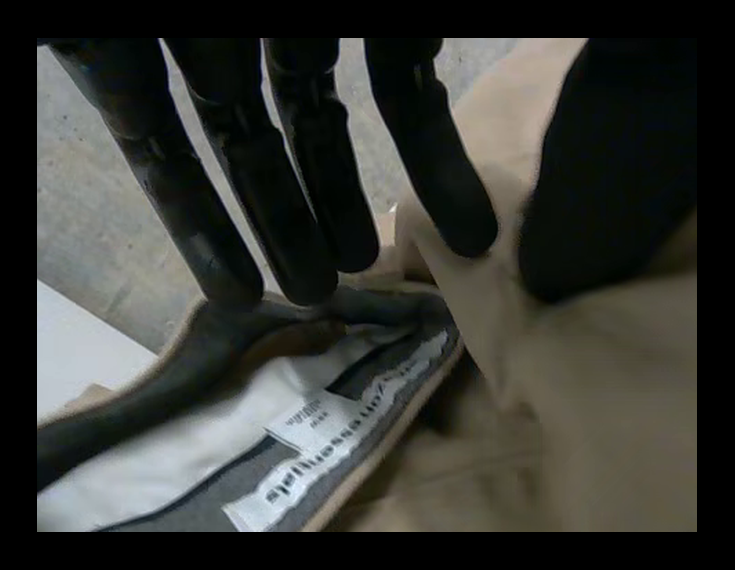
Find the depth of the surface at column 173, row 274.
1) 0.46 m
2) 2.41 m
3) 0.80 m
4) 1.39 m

1)

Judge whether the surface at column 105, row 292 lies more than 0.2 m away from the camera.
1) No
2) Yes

2)

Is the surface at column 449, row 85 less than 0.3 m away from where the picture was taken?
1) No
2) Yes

1)

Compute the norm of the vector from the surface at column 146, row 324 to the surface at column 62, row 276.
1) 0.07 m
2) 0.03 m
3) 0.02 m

1)

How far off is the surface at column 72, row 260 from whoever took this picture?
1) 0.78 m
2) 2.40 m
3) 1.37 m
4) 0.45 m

4)

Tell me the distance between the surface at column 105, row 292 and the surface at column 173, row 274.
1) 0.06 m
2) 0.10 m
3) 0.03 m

1)

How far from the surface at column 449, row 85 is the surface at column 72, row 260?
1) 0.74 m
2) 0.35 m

2)

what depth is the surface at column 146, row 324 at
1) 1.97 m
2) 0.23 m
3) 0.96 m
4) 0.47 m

4)

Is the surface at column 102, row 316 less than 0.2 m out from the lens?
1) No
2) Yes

1)

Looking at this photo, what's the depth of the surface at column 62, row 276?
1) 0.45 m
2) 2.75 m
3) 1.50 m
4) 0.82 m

1)

